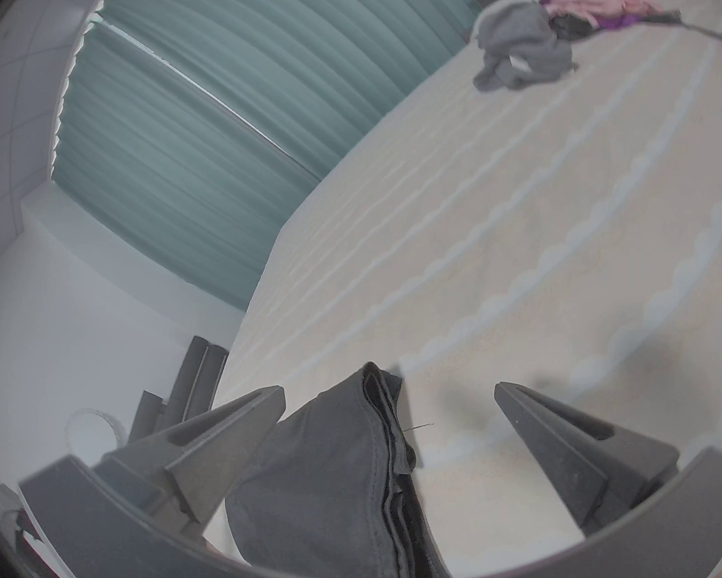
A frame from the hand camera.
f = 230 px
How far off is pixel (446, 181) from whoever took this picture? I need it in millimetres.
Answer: 276
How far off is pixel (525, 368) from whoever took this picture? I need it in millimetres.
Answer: 117
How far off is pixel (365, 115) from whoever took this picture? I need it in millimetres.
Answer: 1215
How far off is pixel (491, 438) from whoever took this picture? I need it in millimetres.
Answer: 112
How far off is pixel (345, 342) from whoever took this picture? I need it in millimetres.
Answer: 277
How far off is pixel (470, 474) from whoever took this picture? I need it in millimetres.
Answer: 110
